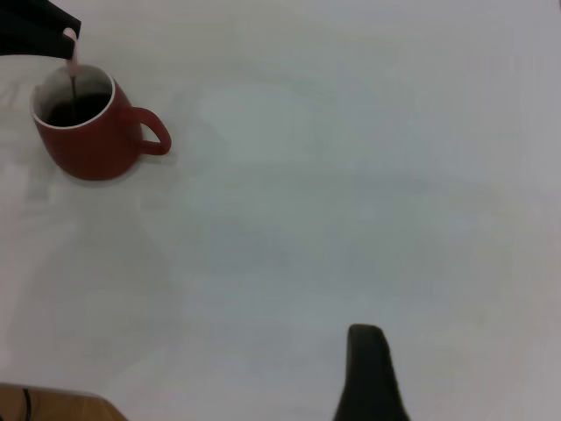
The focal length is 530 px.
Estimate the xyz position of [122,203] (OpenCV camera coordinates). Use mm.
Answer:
(-159, -12, 554)

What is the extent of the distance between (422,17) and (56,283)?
1.751 feet

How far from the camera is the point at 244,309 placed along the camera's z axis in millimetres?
497

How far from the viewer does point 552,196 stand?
553mm

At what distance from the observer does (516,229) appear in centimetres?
53.5

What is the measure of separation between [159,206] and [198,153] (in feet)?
0.246

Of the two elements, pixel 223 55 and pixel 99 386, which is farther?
pixel 223 55

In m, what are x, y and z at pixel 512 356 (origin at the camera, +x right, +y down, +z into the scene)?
(0.209, 0.125, 0.475)

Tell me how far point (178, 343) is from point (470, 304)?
0.270 meters

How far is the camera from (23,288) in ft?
1.674

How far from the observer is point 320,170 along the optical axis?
22.50 inches

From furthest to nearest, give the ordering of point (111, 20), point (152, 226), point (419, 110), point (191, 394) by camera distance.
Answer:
point (111, 20) > point (419, 110) > point (152, 226) > point (191, 394)

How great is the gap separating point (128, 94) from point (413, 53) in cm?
34.4

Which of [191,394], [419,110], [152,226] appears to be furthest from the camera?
[419,110]

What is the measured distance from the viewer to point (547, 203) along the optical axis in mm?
549

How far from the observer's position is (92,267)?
52.0 centimetres

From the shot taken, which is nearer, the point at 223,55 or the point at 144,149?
the point at 144,149

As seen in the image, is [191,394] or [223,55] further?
[223,55]

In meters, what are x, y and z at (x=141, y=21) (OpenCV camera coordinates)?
(-0.170, -0.246, 0.682)

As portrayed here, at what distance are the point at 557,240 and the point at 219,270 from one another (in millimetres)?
333

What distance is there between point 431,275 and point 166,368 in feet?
0.852

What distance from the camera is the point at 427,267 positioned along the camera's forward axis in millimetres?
516

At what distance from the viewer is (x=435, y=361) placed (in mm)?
473
